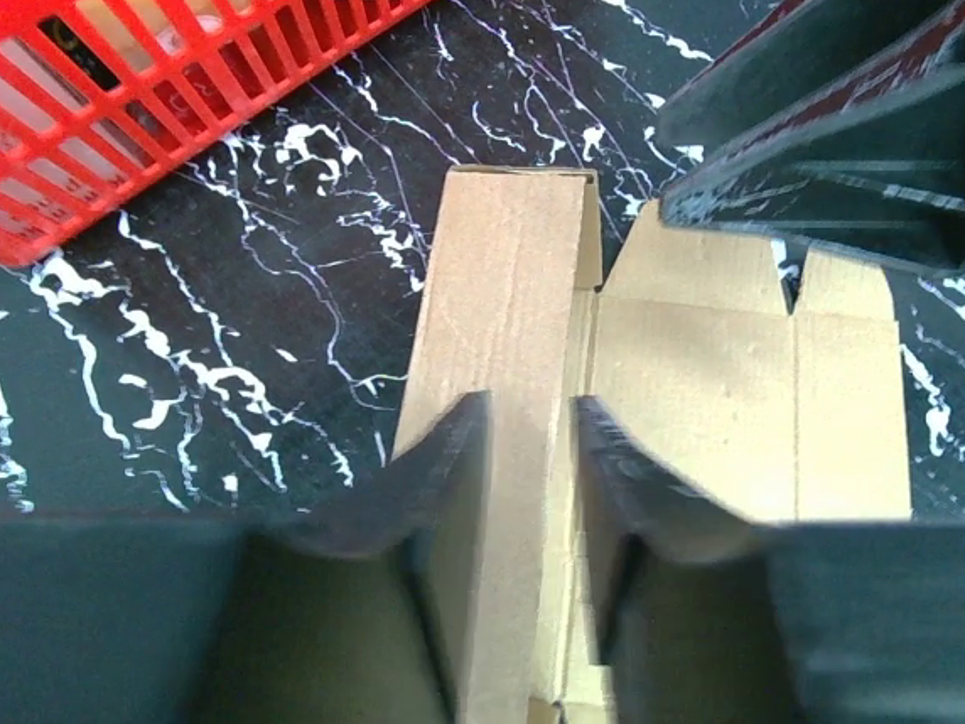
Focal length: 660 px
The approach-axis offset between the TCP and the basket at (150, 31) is 170 millimetres.
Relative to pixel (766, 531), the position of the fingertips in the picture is higher.
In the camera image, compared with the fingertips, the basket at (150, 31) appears higher.
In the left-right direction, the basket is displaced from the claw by 151 millimetres left.
